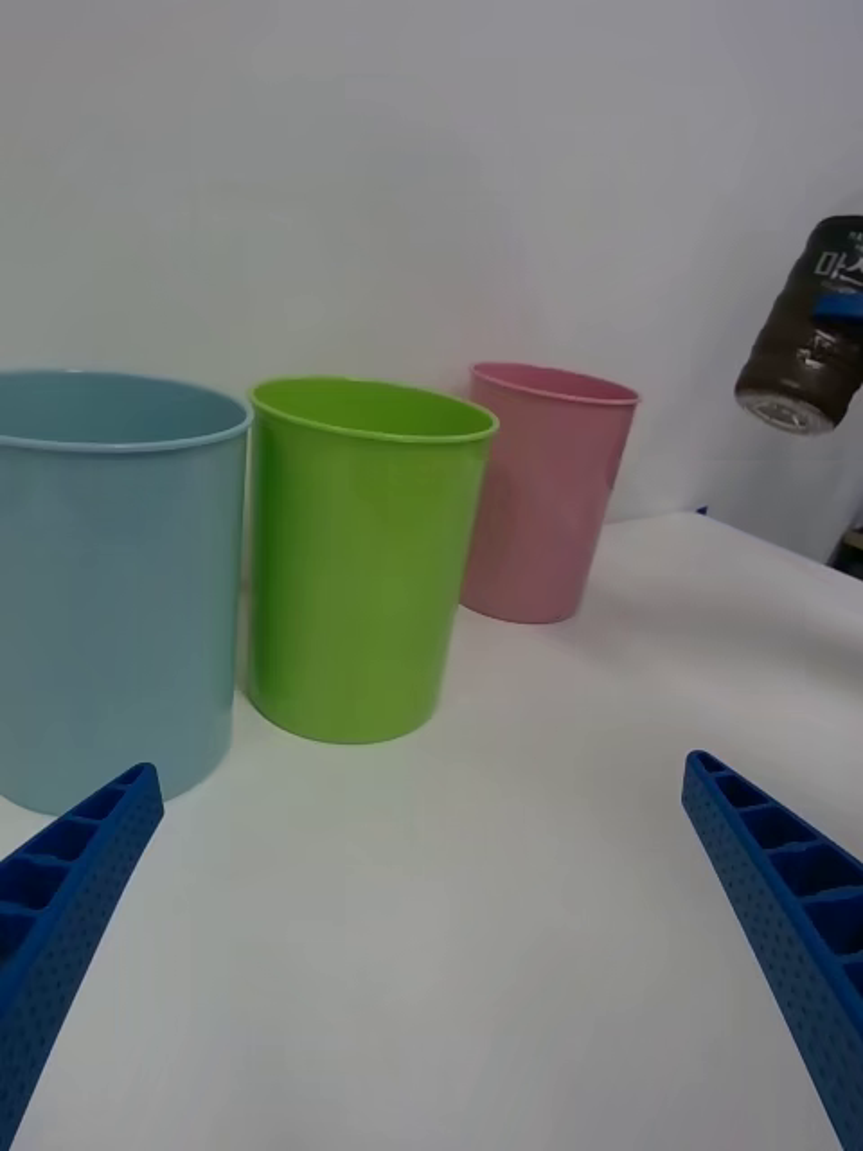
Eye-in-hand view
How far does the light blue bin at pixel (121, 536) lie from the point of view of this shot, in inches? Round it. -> 12 inches
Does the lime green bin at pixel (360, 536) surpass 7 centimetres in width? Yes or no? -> yes
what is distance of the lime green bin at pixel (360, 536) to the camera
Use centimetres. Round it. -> 40 centimetres
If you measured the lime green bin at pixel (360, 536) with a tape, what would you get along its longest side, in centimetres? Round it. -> 26 centimetres
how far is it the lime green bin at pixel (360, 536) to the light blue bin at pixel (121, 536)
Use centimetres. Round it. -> 13 centimetres
